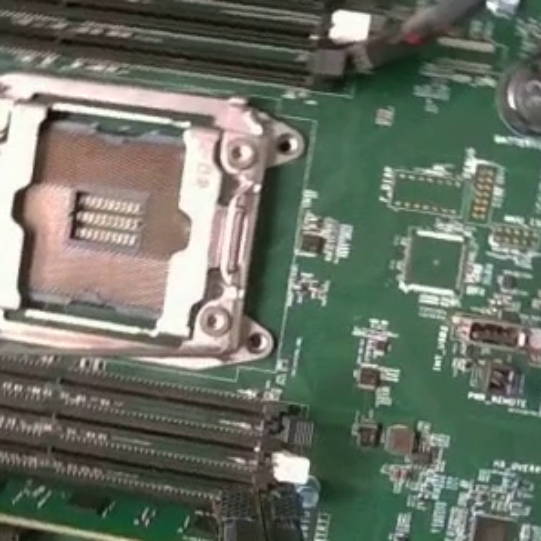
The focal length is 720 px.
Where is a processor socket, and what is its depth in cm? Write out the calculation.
Pixel: (106, 199)
Edge pixels: (94, 354), (128, 89)
Span in the image = √((128 − 94)² + (354 − 89)²) = 267 px
Physical span ≈ 7.6 cm
Depth = focal length × physical span ÷ span in the image = 720 × 7.6 ÷ 267 = 20.5 cm
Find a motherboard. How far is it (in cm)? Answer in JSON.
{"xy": [46, 244], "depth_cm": 20.6}
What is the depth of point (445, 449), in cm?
20.4
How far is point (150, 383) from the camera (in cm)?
20.7
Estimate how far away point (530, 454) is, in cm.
20.2
